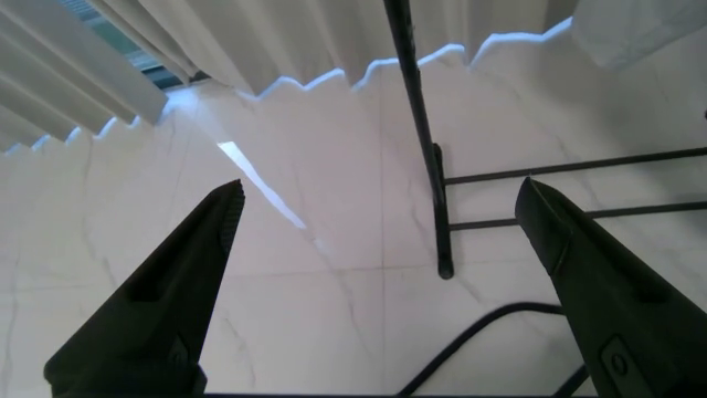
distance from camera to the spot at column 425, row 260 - 979 mm
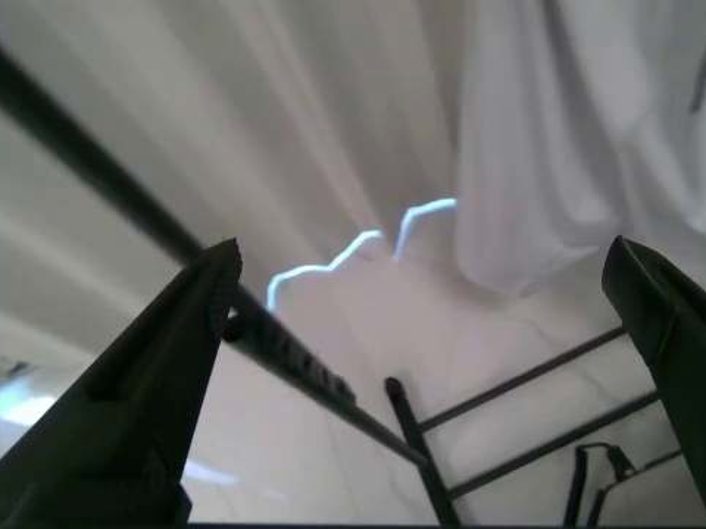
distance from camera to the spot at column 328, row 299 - 1257 mm
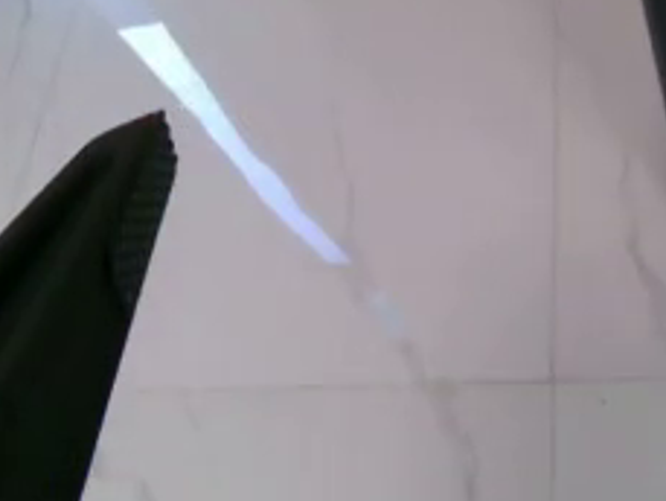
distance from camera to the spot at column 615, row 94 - 1135 mm
